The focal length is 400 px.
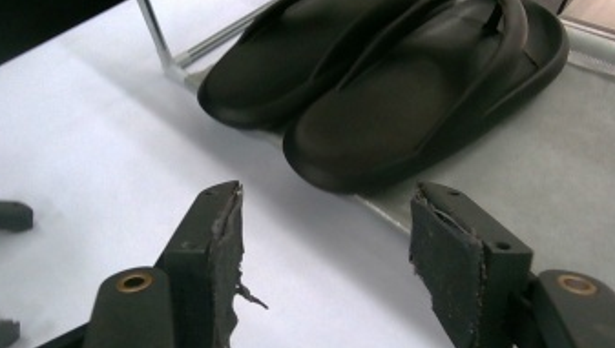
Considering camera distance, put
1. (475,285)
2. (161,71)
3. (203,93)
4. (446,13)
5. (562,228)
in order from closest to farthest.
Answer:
1. (475,285)
2. (562,228)
3. (203,93)
4. (446,13)
5. (161,71)

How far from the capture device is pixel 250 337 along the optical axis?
0.22 meters

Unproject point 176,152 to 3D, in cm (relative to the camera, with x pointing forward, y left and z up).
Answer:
(31.3, 10.5, 1.7)

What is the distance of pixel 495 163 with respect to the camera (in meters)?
0.28

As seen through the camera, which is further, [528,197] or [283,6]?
[283,6]

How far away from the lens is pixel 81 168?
310mm

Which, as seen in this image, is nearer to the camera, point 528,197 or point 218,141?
point 528,197

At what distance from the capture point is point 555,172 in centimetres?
27.7

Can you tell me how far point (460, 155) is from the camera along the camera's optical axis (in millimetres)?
290

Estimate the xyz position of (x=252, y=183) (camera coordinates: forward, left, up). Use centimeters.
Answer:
(29.0, 4.0, -0.7)

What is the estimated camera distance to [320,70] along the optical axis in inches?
11.93

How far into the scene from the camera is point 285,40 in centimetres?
33.7

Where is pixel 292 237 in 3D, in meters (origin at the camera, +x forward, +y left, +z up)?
(0.261, 0.010, -0.042)

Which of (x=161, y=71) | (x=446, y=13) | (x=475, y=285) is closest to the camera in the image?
(x=475, y=285)

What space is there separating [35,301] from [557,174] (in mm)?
356

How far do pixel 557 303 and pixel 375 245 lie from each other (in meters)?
0.19

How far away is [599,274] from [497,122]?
11.7cm

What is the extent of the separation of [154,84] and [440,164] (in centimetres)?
26.2

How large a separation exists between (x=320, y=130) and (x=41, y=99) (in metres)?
0.28

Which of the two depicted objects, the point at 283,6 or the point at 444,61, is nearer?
the point at 444,61

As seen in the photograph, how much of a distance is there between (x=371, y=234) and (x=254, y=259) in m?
0.08

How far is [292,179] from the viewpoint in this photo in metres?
0.29

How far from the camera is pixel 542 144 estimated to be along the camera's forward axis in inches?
11.48
